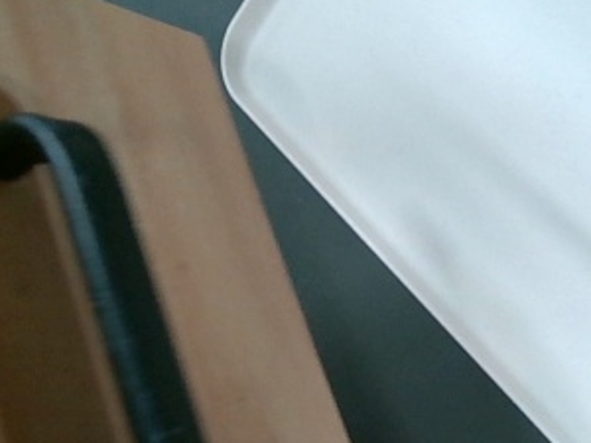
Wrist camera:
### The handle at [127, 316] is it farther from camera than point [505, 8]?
No.

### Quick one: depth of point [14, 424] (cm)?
Roughly 15.4 cm.

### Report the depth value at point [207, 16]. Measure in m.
About 0.477 m.

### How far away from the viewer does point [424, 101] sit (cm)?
About 39.5 cm.

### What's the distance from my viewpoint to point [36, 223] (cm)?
It's about 17.6 cm away.

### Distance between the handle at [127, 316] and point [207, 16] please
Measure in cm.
~35.8 cm

